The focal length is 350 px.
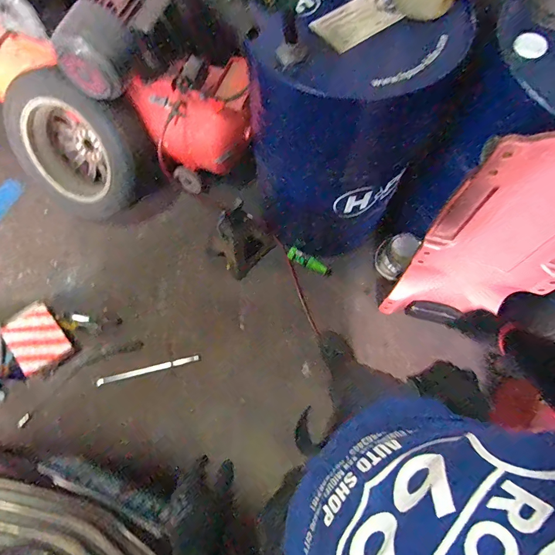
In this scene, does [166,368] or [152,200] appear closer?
[166,368]

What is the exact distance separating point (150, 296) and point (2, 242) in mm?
752

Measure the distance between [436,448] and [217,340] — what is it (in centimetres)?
123.1

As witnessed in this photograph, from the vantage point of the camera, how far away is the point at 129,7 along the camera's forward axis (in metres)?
1.078

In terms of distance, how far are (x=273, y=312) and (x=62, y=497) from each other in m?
0.916

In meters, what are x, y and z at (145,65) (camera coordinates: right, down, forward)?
(-0.449, -0.720, 1.203)

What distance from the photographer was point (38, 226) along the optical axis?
1.596 m

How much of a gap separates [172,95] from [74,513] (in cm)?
126.2

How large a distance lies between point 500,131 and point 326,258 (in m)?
0.759

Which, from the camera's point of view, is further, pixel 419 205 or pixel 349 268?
pixel 349 268

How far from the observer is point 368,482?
1.051ft

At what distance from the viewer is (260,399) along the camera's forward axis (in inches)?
54.40

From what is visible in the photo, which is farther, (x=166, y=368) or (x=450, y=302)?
(x=166, y=368)

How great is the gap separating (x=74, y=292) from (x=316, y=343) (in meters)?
1.057

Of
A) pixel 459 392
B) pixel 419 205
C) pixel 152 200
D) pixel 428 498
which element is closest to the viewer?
pixel 428 498

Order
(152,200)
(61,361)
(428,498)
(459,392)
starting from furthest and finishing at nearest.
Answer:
(152,200), (61,361), (459,392), (428,498)

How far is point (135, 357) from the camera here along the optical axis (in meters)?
1.455

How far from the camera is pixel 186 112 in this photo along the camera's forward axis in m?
1.301

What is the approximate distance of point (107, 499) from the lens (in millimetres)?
795

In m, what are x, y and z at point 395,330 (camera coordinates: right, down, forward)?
(0.493, 0.224, 1.480)

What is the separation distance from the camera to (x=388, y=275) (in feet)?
4.462

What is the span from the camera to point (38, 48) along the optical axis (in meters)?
1.336

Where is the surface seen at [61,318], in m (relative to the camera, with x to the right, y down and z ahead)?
(-0.902, 0.172, 1.467)
